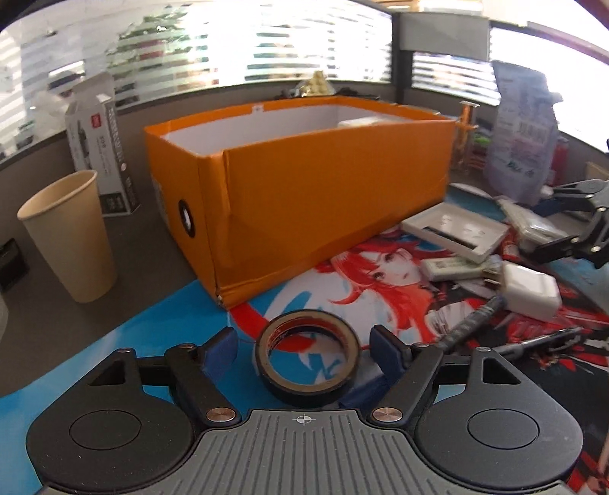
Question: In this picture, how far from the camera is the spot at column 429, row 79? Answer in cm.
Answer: 55.9 centimetres, roughly.

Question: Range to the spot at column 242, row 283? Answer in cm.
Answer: Around 17.7 centimetres.

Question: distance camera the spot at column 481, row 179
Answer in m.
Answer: I'd say 0.401 metres.

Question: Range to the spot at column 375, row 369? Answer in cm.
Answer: About 14.7 centimetres from the camera.

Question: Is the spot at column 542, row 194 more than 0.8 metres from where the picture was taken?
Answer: Nope

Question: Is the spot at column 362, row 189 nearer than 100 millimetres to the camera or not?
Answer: Nope

